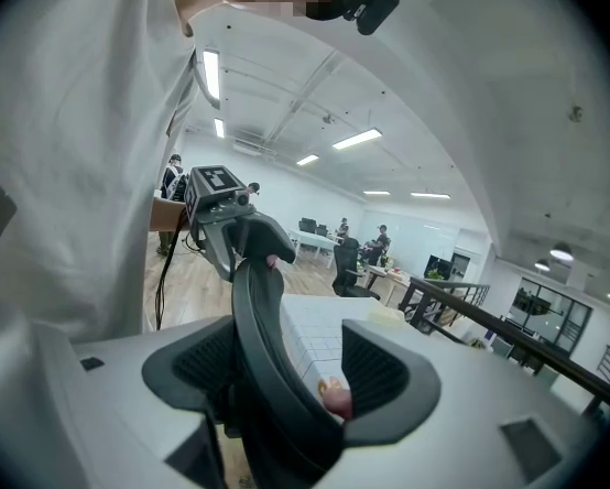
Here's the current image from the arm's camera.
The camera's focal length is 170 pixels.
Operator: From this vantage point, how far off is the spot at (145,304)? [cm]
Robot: ~111.9 centimeters
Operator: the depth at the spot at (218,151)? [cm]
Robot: ~448.9 centimeters
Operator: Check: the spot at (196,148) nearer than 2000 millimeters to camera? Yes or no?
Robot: no
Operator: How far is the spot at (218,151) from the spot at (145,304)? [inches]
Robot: ~200.5 inches
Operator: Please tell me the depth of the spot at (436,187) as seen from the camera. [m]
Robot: ~4.372 meters
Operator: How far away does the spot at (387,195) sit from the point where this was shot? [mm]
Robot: ~5540 millimeters
